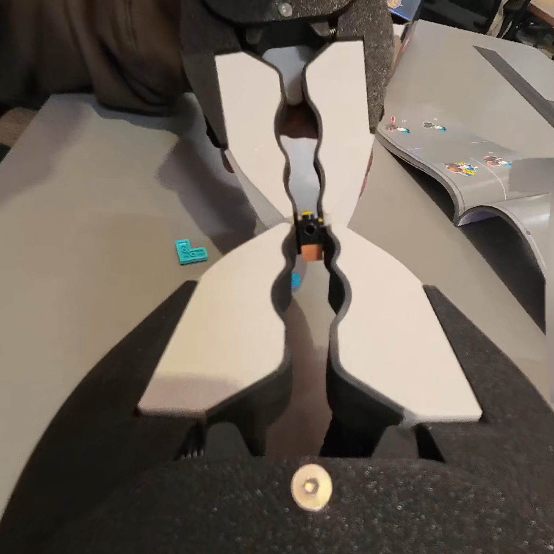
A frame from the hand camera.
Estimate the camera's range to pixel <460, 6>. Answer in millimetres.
I'd estimate 1686 millimetres.
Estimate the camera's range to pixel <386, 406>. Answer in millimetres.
I'd estimate 66 millimetres.
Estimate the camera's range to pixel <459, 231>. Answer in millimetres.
I'd estimate 263 millimetres.
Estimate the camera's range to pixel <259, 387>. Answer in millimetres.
I'd estimate 71 millimetres.
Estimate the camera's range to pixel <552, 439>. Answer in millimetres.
I'd estimate 58 millimetres.
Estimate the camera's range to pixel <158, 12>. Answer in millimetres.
I'd estimate 217 millimetres.
